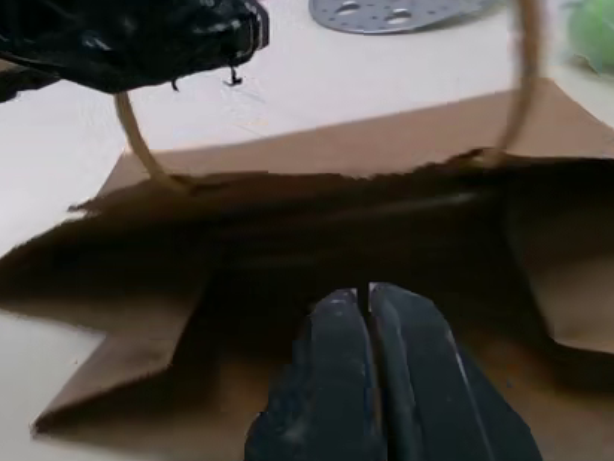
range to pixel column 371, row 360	7.2 centimetres
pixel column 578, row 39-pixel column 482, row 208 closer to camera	Pixel column 482, row 208
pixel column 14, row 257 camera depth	17.9 centimetres
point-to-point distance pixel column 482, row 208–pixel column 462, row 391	17.7 centimetres
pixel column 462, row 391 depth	6.7 centimetres
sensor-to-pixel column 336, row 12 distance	63.6 centimetres
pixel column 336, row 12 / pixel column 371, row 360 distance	61.7 centimetres
